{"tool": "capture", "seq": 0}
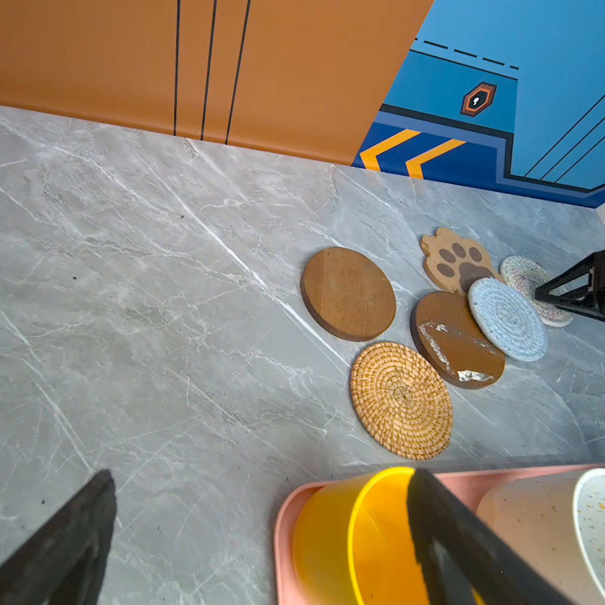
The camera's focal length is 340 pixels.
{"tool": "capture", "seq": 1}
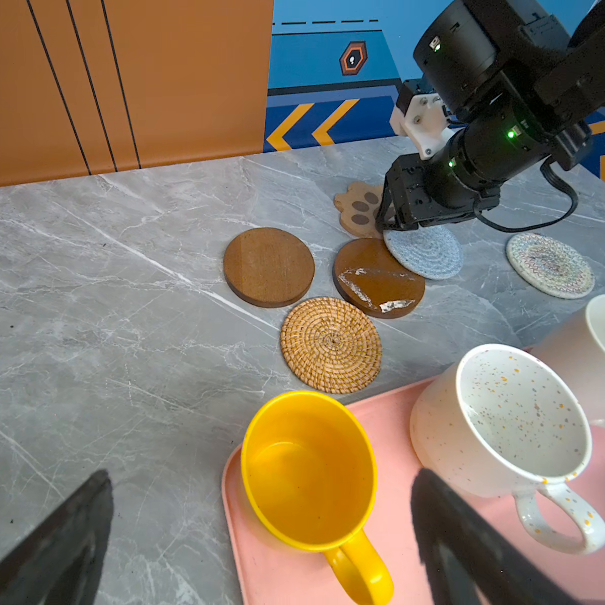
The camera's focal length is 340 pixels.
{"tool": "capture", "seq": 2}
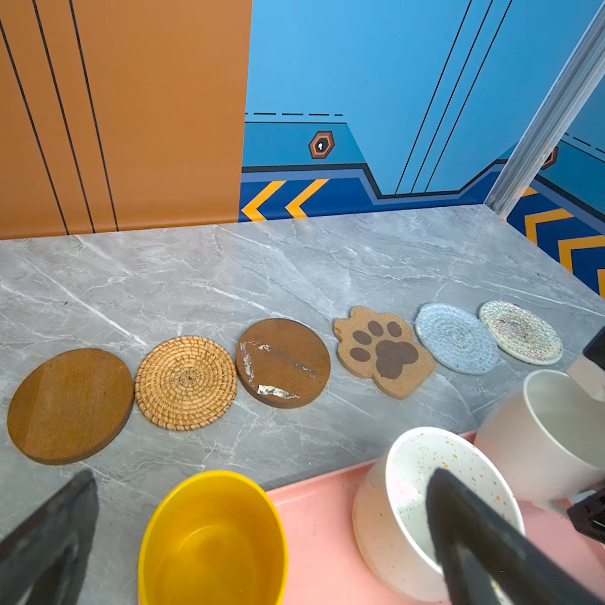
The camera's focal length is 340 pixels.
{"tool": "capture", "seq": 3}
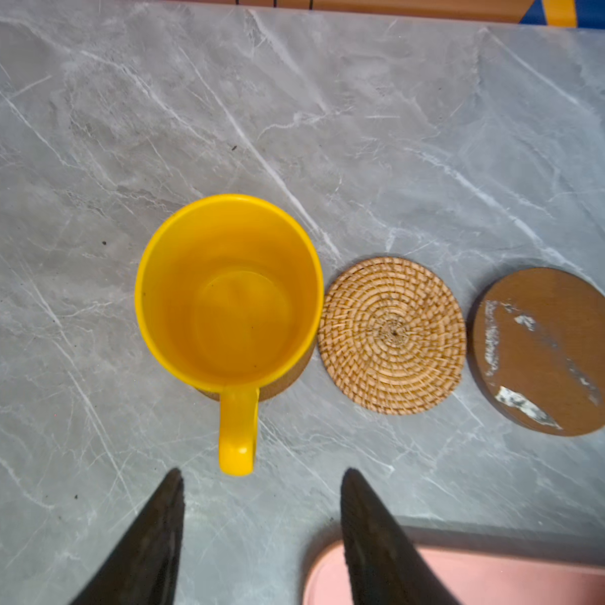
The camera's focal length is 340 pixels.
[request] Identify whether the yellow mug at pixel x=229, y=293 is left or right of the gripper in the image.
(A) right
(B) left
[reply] B
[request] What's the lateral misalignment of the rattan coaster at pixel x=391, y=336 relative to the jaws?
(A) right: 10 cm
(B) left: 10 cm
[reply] A
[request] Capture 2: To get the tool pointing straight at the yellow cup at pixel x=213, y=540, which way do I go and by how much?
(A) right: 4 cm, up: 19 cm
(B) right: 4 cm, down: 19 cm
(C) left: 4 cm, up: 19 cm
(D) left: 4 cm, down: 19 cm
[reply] D
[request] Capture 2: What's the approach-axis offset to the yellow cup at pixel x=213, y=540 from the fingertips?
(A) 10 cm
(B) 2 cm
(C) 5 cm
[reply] A
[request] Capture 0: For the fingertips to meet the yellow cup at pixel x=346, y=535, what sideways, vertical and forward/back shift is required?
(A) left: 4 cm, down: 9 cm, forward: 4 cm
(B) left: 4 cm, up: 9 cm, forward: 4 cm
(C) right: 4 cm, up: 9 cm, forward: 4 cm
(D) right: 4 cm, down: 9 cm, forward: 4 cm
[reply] D
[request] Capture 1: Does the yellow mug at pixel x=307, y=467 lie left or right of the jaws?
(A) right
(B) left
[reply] A
